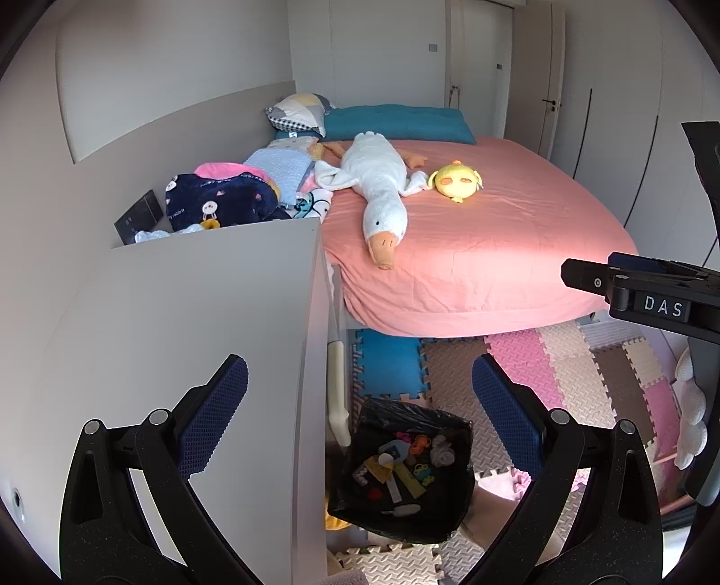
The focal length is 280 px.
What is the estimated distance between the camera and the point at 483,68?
9.283 ft

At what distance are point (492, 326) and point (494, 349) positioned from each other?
0.355ft

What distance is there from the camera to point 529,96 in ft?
6.689

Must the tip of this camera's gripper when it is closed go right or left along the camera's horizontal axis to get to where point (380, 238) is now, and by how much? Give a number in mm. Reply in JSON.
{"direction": "right", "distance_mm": 52}

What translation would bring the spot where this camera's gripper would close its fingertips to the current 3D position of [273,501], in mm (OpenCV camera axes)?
(-65, 125, 23)

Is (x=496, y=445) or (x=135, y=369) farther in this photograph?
(x=496, y=445)

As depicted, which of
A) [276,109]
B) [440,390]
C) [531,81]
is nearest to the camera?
[440,390]

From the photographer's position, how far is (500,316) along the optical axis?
1.005 m

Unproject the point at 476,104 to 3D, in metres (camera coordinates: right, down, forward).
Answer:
(1.723, -2.752, 3.263)

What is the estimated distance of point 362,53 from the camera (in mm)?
2029

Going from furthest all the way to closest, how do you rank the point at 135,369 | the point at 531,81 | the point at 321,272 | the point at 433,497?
1. the point at 531,81
2. the point at 433,497
3. the point at 321,272
4. the point at 135,369

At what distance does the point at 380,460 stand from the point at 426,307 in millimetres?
539

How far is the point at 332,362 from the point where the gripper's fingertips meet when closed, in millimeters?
487

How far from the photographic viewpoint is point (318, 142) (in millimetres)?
1524

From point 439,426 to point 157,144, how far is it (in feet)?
3.811

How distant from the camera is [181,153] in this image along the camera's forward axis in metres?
0.673

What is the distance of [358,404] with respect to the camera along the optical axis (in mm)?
943

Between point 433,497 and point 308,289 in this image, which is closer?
point 308,289

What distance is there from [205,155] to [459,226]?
957mm

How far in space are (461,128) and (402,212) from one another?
1.381 meters

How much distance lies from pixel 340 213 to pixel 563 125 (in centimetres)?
245.3

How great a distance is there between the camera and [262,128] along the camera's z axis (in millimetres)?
1412

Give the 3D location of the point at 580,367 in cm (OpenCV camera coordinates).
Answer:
(99.2, 36.6, 93.4)

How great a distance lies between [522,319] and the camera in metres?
1.031

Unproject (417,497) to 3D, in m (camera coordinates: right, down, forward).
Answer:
(0.170, 0.640, 0.659)

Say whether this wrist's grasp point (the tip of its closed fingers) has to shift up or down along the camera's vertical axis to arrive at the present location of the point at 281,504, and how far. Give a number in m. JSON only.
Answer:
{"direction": "down", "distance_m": 0.125}

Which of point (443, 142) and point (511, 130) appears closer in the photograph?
point (443, 142)
